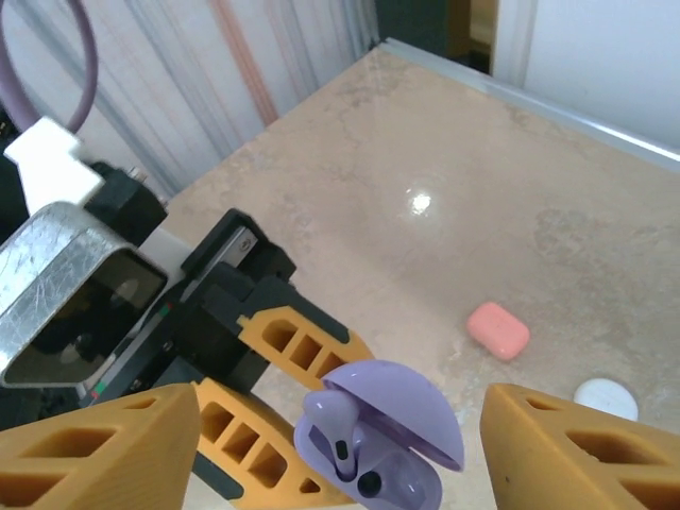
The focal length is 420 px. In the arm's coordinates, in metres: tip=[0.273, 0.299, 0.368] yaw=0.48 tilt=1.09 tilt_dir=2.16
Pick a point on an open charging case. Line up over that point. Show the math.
Open charging case: pixel (398, 410)
Spot straight below the gripper: (367, 439)
Error right in the image: about 0.011 m
Error up in the image: about 0.006 m
Image right, in the arm's axes = (cos(yaw), sin(yaw)) = (cos(0.48), sin(0.48)) = (0.887, 0.462)
Image up, in the arm's axes = (-sin(yaw), cos(yaw)) = (-0.462, 0.887)
Move = error right * image right + error up * image up = 0.011 * (0.887, 0.462) + 0.006 * (-0.462, 0.887) = (0.007, 0.010) m
Target = tip + move = (0.273, 0.299) + (0.007, 0.010) = (0.280, 0.309) m
Distance to move = sqrt(0.007^2 + 0.010^2) = 0.012 m
Lined up before moving (within 0.02 m)? 0.012 < 0.02, so yes
